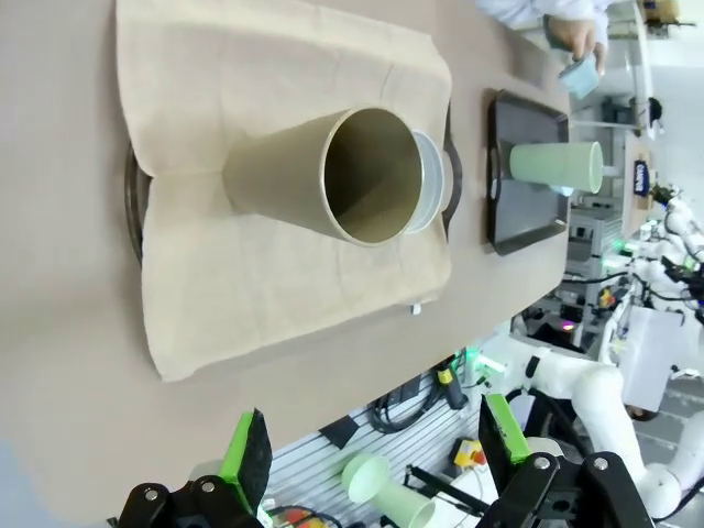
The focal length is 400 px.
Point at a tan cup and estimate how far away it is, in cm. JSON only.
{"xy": [338, 175], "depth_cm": 31.5}
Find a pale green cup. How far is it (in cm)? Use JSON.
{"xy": [573, 165], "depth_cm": 56.7}
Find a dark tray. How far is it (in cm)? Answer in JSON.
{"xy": [526, 211], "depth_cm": 75.0}
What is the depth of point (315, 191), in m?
0.21
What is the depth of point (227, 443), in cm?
38.7
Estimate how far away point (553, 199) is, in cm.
85.1
